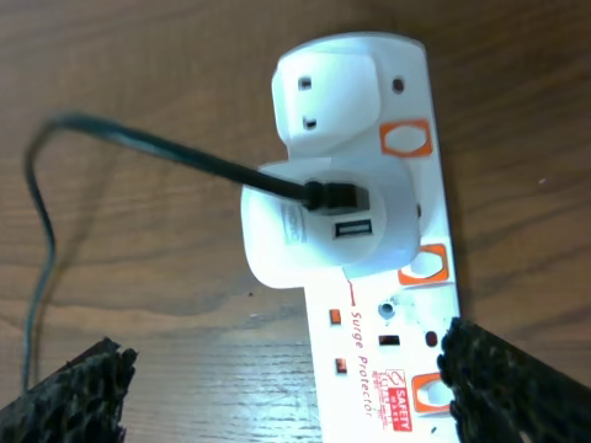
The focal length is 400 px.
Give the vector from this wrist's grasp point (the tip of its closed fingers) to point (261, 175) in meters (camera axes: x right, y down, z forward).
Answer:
(-0.002, -0.046, 0.006)

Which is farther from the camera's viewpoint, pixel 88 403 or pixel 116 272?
pixel 116 272

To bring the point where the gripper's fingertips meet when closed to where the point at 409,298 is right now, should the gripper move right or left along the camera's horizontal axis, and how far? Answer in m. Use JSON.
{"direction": "right", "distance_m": 0.055}

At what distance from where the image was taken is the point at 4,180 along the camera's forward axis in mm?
266

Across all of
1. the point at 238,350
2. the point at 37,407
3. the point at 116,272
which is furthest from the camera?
the point at 116,272

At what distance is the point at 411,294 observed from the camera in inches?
6.80

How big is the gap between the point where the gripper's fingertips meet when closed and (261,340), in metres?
0.126

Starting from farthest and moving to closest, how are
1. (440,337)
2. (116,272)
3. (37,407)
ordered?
(116,272), (440,337), (37,407)

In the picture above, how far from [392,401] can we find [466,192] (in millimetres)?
100

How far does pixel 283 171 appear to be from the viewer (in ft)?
0.508

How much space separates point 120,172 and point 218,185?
0.068 m

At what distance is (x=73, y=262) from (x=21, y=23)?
169 mm

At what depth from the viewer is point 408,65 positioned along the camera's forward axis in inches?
6.86

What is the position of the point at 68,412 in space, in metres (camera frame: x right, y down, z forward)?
(-0.039, 0.033, 0.066)

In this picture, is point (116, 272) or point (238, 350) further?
point (116, 272)

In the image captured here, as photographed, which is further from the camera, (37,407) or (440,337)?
(440,337)

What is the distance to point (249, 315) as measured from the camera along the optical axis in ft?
0.716

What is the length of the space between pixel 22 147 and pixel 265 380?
0.225m

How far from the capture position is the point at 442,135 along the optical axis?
19.3cm

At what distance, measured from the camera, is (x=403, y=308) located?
6.82 inches

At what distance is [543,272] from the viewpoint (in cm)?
18.3

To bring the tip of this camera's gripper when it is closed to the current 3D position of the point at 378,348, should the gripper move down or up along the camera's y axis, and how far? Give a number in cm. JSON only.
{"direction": "down", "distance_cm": 2.1}

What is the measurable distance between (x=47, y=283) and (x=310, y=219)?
20.7 cm

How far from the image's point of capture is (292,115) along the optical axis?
0.594ft

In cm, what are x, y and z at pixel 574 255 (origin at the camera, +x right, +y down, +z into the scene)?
(12.0, 1.5, 18.0)

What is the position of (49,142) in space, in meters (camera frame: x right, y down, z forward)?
(-0.164, -0.053, 0.255)
